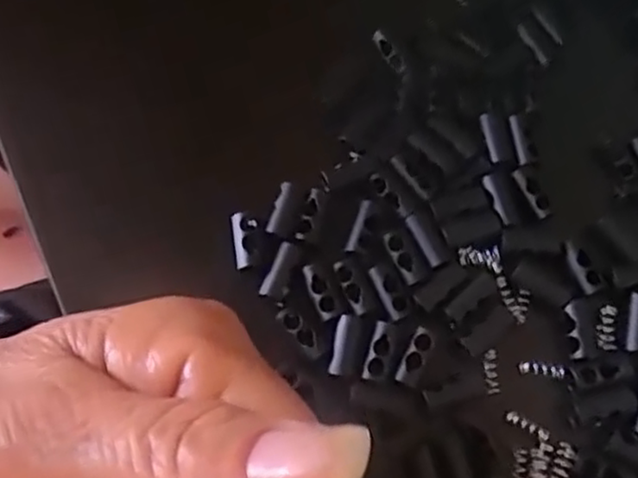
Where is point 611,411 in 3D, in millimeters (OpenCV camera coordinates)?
(84, 50, 198)

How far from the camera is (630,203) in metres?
0.220

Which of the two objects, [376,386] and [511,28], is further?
[511,28]

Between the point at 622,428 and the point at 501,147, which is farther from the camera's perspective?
the point at 501,147

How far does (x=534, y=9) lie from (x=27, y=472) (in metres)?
0.211

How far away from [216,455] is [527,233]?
0.134 meters

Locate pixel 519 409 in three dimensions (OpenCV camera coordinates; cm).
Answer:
(5.9, 5.1, 20.4)

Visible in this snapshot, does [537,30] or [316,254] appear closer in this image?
[316,254]

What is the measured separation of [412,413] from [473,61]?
0.397 ft

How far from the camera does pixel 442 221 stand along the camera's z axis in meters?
0.216

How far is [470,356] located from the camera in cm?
20.4

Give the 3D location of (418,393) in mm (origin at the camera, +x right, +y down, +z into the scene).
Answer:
(29, 44, 199)

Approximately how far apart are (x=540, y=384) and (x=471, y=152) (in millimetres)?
75

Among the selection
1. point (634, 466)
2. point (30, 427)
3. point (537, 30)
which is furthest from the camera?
point (537, 30)

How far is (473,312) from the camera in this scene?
207 millimetres

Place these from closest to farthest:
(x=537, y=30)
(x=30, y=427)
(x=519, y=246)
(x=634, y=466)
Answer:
(x=30, y=427) → (x=634, y=466) → (x=519, y=246) → (x=537, y=30)

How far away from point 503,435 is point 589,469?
0.97 inches

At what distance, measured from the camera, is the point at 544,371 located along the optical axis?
8.17 inches

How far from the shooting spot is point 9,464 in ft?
0.408

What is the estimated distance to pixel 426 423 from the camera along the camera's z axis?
196 mm

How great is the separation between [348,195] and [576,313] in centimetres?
7.8

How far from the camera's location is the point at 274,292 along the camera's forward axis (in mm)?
208

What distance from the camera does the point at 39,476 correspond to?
0.406ft
